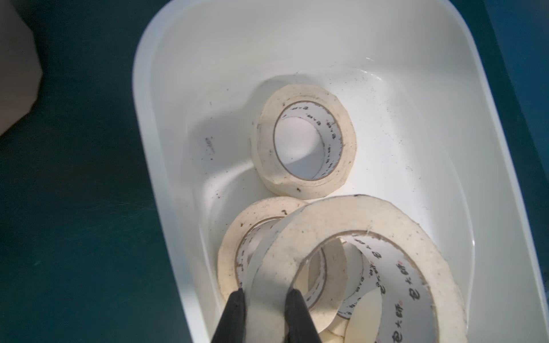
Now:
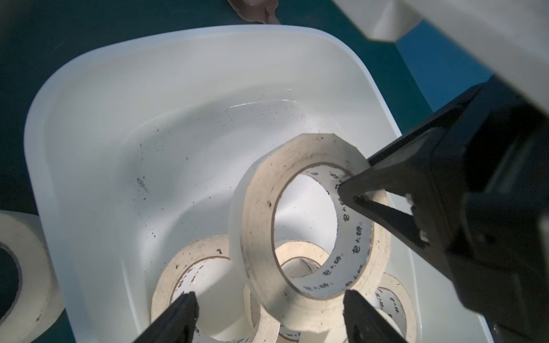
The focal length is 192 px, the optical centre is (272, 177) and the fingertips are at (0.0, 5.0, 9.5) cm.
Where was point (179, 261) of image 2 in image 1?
[244, 220]
